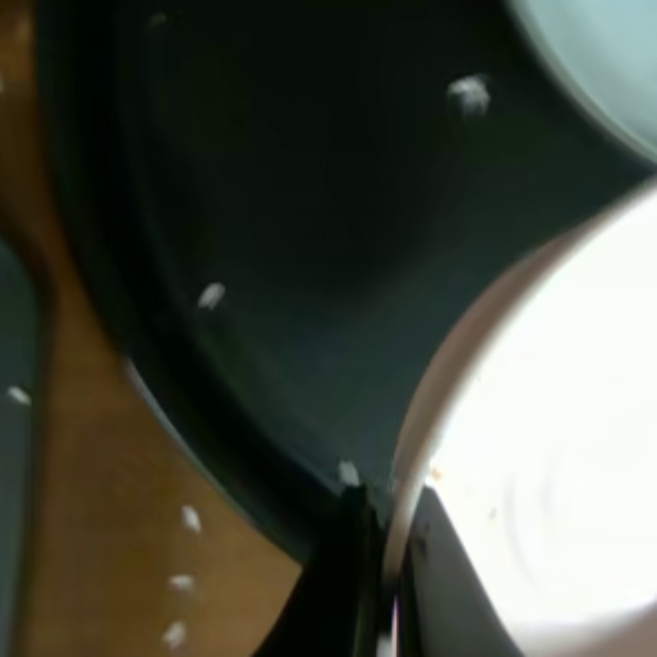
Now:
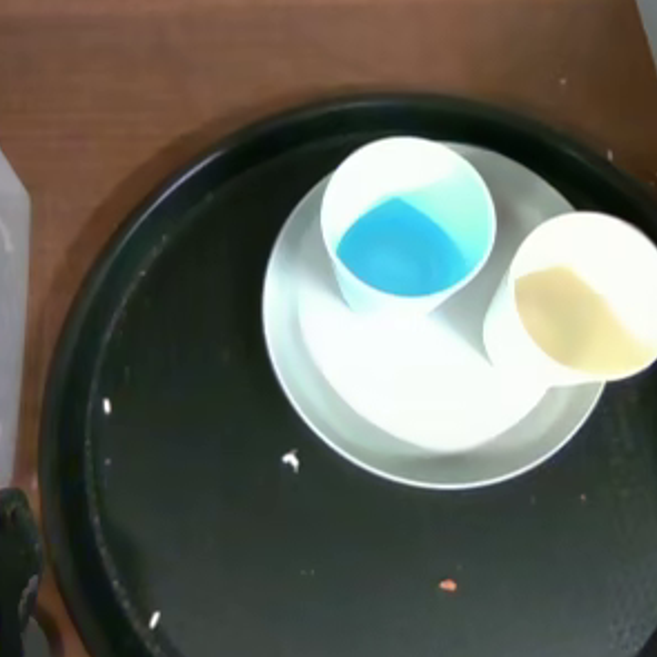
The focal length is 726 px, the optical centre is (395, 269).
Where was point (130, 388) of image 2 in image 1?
out of view
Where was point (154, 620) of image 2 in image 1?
[212, 297]
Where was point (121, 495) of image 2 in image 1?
[178, 83]
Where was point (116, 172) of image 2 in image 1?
out of view
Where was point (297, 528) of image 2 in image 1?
[461, 207]
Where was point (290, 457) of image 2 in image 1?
[471, 89]
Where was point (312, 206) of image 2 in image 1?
out of view
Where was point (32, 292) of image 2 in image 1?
out of view
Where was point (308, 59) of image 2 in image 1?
out of view
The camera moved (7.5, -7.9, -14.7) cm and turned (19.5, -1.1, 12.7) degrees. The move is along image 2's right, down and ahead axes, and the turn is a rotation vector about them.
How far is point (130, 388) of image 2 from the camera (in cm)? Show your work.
Same point in image 1: out of view, so can't triangulate
Estimated depth ≈ 36.6 cm
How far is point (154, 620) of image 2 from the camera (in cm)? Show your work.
Same point in image 1: (212, 297)
Lens distortion: small
Without the rotation = (212, 297) rotated by (-19.5, 1.1, -12.7) degrees = (252, 598)
Shift in x = 252 - 154 = 98 px
Pixels from centre = 252 - 395 = -143 px
Depth = (focal length × move right - pixels from centre × move ahead) / shift = (726 × 7.5 - (-143) × (-14.7)) / 98 = (5445 - 2102.1) / 98 = 3342.9 / 98 = 34.1 cm
